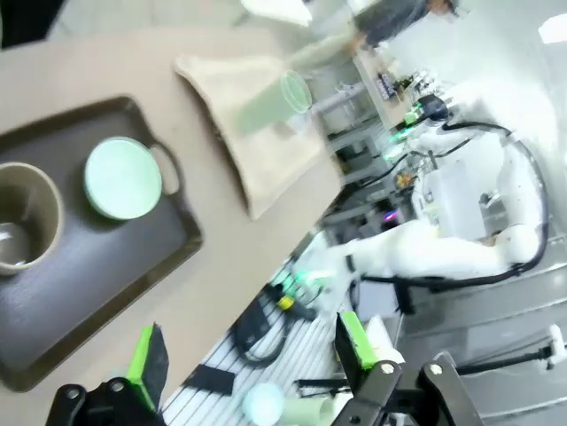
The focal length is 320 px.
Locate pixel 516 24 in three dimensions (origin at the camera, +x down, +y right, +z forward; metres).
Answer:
(-2.527, 3.097, 2.740)

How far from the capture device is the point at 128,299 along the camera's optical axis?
39.9 centimetres

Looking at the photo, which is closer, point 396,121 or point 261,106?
point 261,106

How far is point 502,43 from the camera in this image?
333.9cm

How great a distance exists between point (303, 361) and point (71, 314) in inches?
28.87

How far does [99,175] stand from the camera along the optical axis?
36.9cm

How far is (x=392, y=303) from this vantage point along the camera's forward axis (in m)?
2.37

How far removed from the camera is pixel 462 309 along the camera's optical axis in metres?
3.33

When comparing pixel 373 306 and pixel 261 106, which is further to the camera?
pixel 373 306

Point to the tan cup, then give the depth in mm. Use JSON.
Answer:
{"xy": [27, 217], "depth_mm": 298}

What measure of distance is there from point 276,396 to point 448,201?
6.808ft

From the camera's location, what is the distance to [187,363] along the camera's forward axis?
18.32 inches

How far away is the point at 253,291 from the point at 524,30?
4.49 metres

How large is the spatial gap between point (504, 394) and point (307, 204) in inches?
108.22

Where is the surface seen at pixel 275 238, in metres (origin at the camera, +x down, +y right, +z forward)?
(0.041, -0.004, 0.723)

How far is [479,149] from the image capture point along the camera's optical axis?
3.93 metres

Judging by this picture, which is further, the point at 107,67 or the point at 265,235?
the point at 265,235

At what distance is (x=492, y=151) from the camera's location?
3.84m
